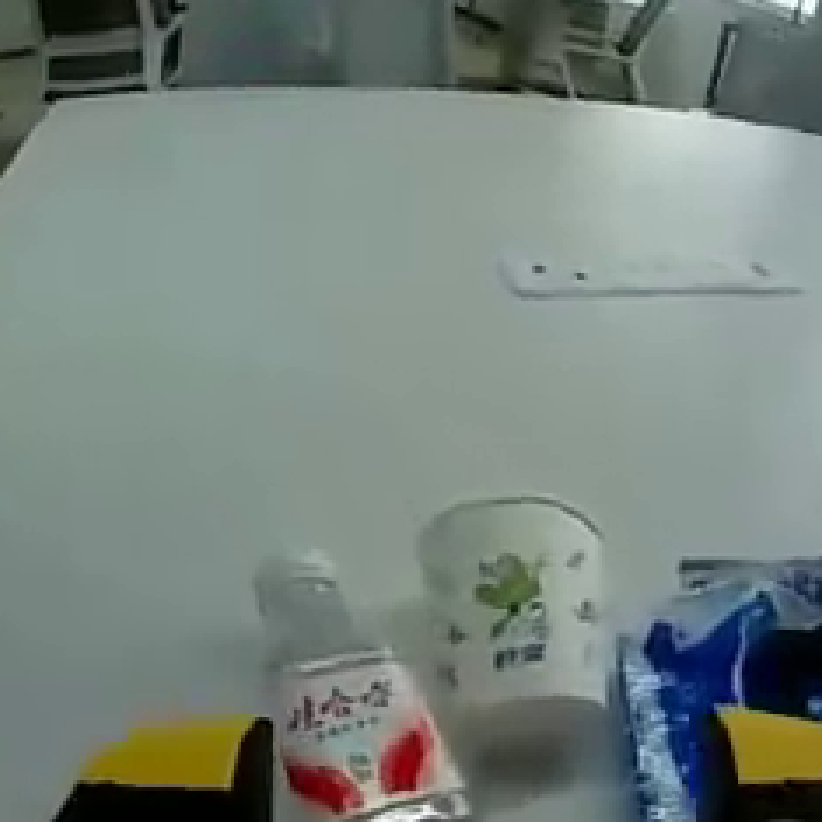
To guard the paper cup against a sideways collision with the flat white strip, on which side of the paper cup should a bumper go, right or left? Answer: right
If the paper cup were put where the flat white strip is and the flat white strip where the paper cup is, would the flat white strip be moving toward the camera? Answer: yes
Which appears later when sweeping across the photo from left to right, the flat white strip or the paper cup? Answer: the flat white strip
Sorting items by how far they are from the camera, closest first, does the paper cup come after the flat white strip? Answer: no
